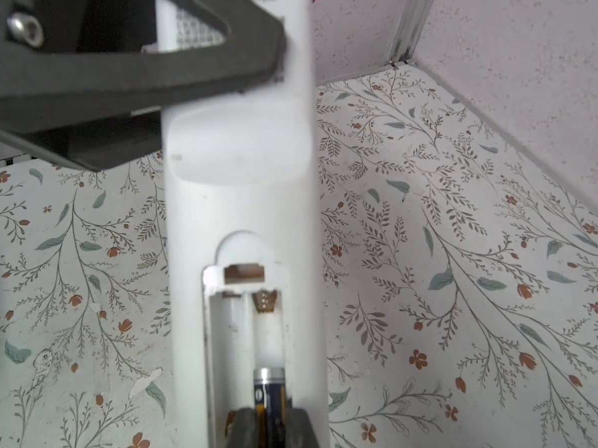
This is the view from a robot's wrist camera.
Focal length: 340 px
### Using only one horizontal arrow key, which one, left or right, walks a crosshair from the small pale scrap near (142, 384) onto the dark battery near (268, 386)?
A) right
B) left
A) right

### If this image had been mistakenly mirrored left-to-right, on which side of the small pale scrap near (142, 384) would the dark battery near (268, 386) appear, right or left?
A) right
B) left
B) left

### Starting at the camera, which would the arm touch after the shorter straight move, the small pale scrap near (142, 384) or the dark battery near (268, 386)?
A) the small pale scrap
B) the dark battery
B) the dark battery

